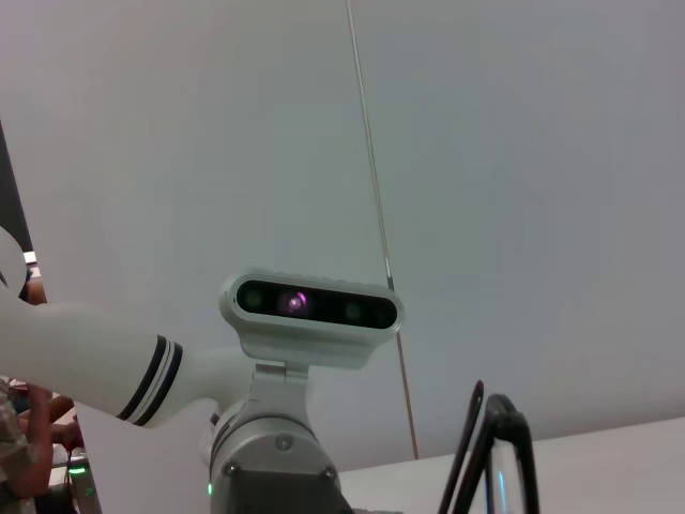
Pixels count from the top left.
<question>Need depth of the surface at (239, 242) from the camera. A rough figure will do.</question>
<answer>~0.75 m</answer>
<question>Please report the distance between the lens and the surface at (306, 258). A rough figure will do.</question>
<answer>~0.76 m</answer>
<question>Report the depth value at the surface at (42, 103). A rough figure will do.</question>
<answer>~0.72 m</answer>
<question>Camera-to-surface at (304, 123) range? A rough figure will do.</question>
<answer>~0.73 m</answer>
<question>Does the surface at (470, 343) sit beyond the 2 m mark from the camera?</question>
<answer>No</answer>
